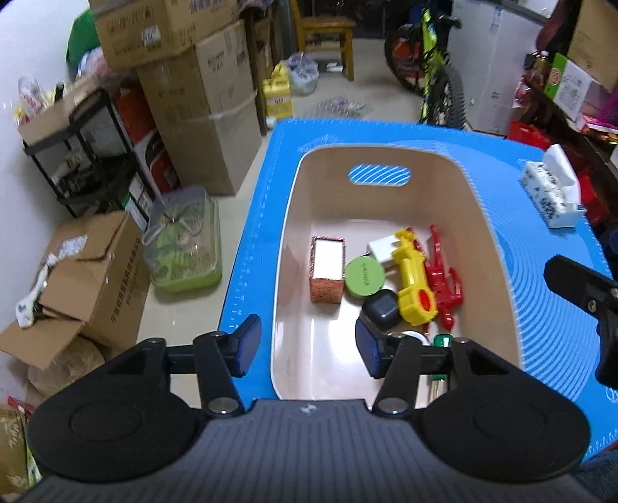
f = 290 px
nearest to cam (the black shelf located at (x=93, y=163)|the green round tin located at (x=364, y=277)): The green round tin
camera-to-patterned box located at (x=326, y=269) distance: 299 millimeters
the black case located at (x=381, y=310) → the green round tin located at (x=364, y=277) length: 44 millimeters
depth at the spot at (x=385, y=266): 353 millimeters
